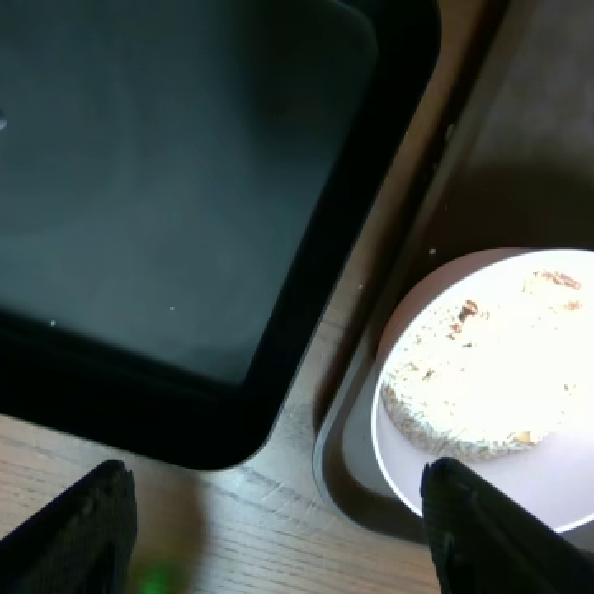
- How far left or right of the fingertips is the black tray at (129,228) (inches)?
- 2.3 in left
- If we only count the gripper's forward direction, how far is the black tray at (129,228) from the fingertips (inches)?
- 5.3 in
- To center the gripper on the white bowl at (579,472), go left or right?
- Right
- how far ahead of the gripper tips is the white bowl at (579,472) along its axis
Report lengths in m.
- 0.100 m
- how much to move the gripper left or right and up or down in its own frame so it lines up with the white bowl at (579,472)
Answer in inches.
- 5.1 in right and 3.7 in down
